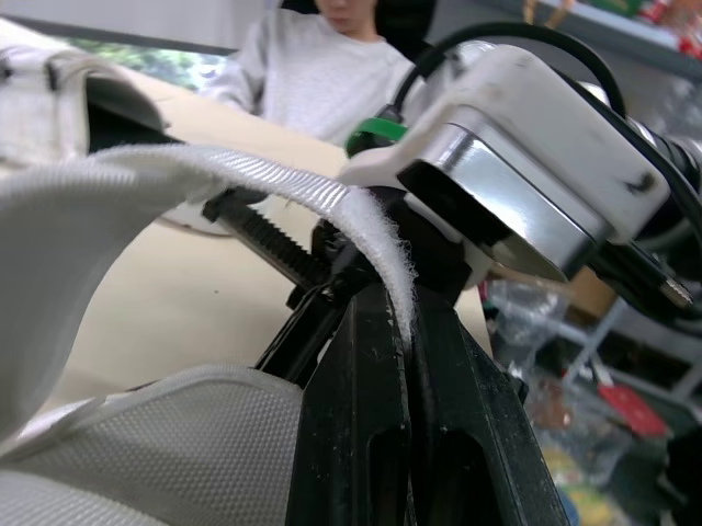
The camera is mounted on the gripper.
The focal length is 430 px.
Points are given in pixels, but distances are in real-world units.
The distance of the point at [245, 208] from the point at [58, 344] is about 6.8 cm.
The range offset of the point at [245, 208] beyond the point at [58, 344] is 4.4 cm.
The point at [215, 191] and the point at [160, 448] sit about 5.4 cm from each other.
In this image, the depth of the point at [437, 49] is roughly 15.3 cm.
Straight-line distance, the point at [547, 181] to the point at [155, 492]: 10.1 cm.
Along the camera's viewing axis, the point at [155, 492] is 8.4 cm out.
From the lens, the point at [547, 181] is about 8.8 cm away.
